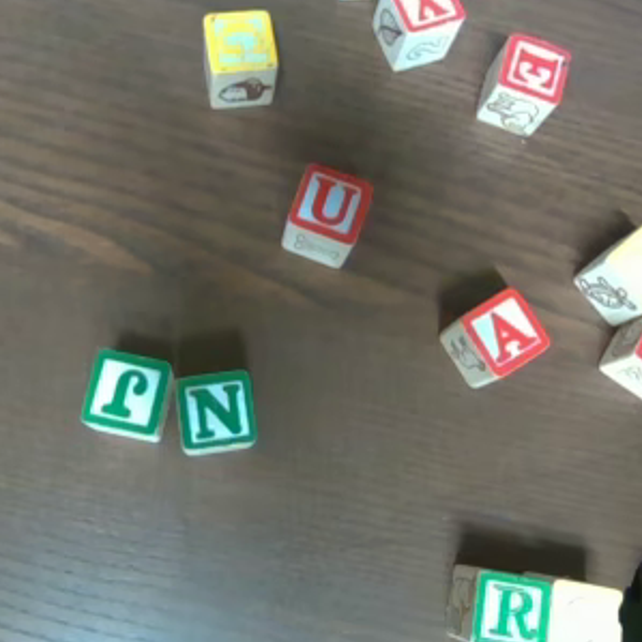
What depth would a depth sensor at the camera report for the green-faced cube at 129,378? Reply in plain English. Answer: The camera is separated from the green-faced cube at 129,378 by 10.8 inches.
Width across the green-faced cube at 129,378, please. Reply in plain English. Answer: The green-faced cube at 129,378 measures 1.2 inches across.
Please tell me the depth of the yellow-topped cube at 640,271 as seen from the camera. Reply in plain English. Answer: Along the camera's viewing axis, the yellow-topped cube at 640,271 is 11.9 inches out.
